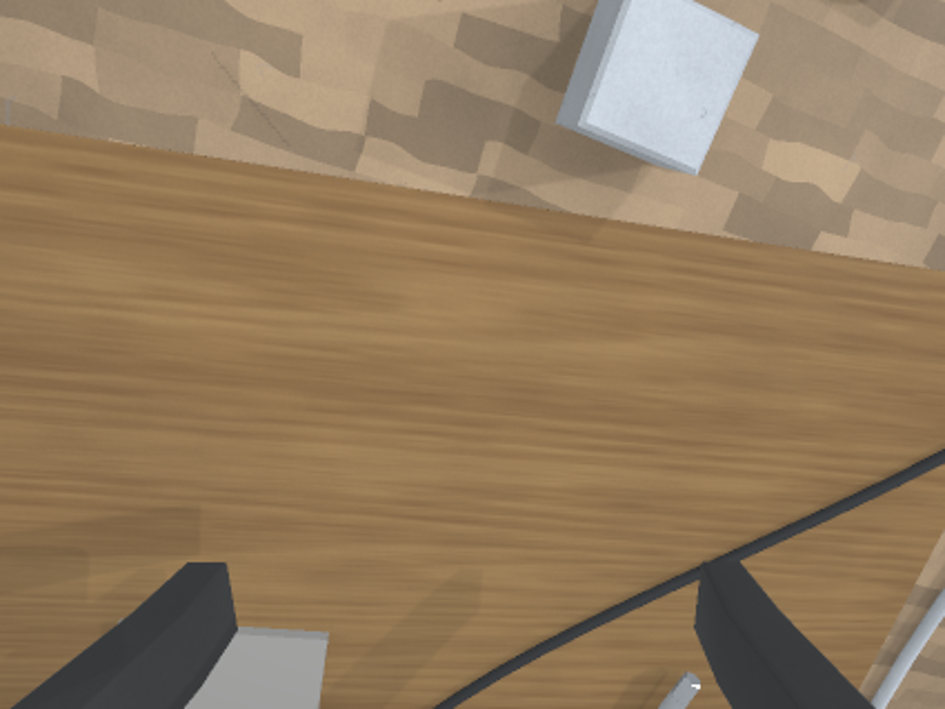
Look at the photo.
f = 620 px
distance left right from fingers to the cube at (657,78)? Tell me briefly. 4.1 centimetres right to line up with the cube at (657,78).
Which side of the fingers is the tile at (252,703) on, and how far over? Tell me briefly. 8.5 centimetres left, approximately.
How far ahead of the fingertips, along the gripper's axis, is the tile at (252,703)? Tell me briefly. Approx. 6.8 centimetres.
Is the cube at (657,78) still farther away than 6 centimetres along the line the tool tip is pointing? No
